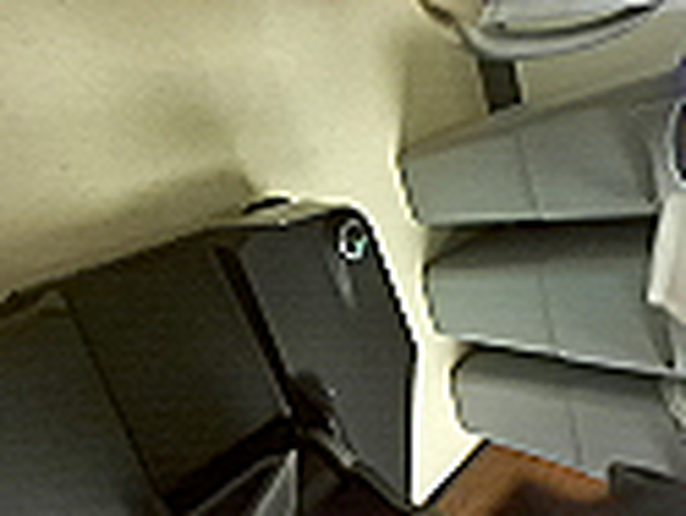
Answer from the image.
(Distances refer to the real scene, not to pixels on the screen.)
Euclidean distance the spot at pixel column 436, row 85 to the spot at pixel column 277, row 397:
1007 mm.
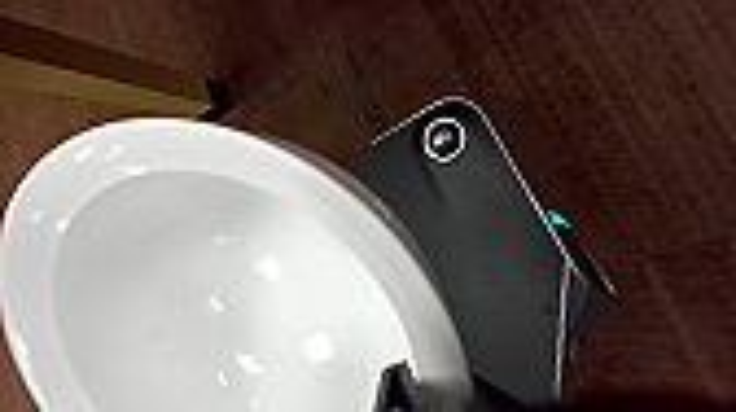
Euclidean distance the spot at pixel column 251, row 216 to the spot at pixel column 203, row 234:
23 mm.
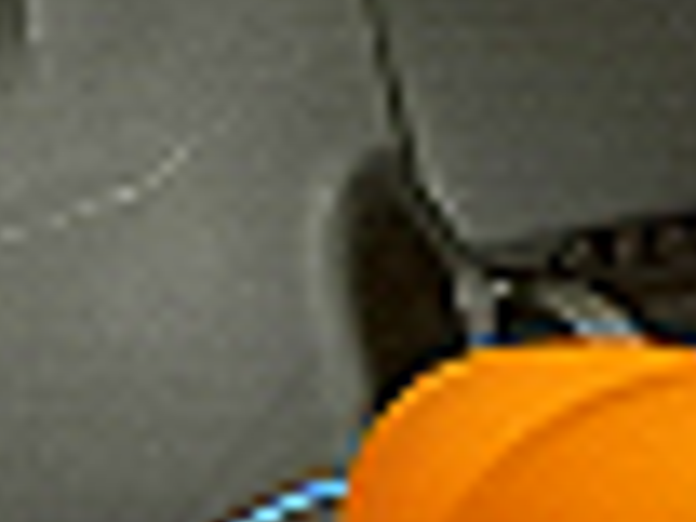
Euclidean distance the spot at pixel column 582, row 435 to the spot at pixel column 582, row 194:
351 mm.
